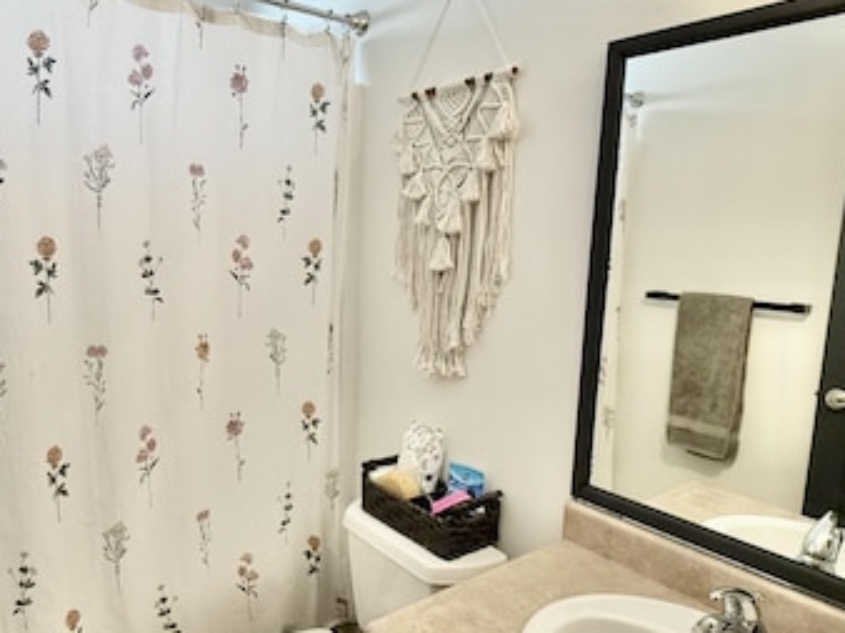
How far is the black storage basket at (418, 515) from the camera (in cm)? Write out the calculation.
Edges: (360, 490), (499, 535)
Physical size ≈ 33.5 cm
Apparent size = sqrt((499 - 360)^2 + (535 - 490)^2) = 146 px
Focal length ≈ 630 px
Depth = focal length * physical size / apparent size = 630 * 33.5 / 146 = 144.6 cm
